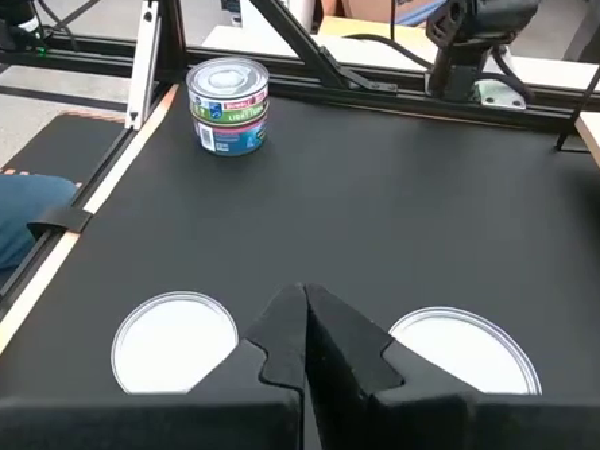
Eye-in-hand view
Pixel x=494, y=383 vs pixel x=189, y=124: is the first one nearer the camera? Yes.
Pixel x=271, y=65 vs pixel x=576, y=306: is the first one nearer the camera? No.
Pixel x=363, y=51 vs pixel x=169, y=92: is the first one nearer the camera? No.
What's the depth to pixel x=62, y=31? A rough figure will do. Somewhere near 622 millimetres.
